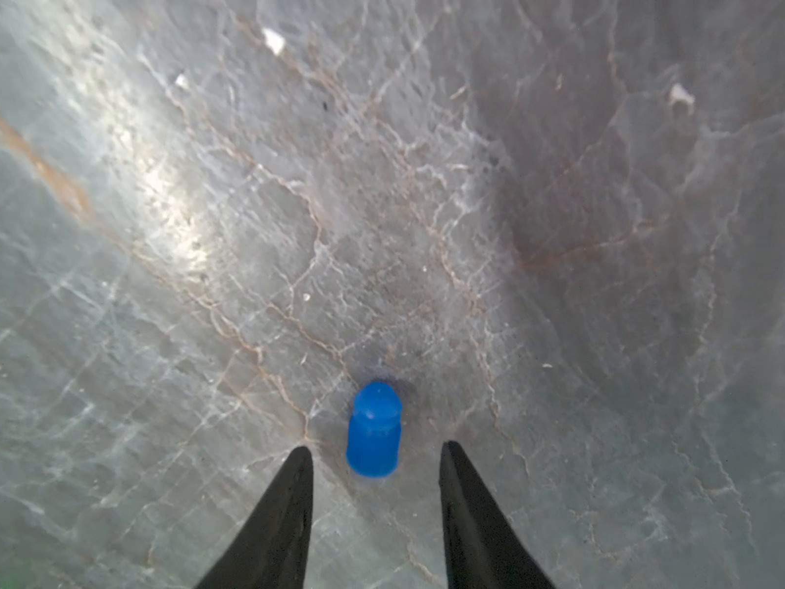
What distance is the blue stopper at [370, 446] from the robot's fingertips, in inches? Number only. 0.4
